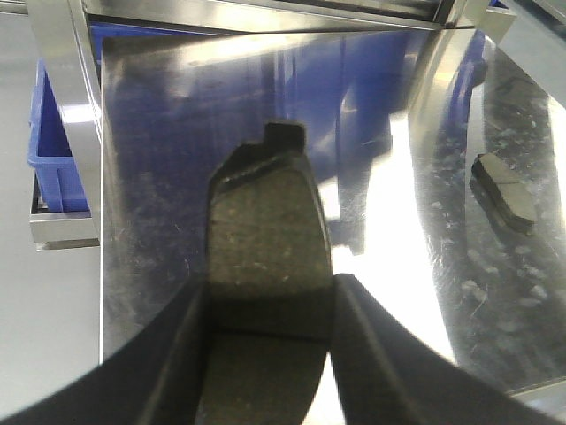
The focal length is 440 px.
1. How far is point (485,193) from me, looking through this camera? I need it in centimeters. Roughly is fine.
47 cm
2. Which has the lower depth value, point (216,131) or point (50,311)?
point (216,131)
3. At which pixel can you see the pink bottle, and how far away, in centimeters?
no pink bottle in view
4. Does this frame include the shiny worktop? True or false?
true
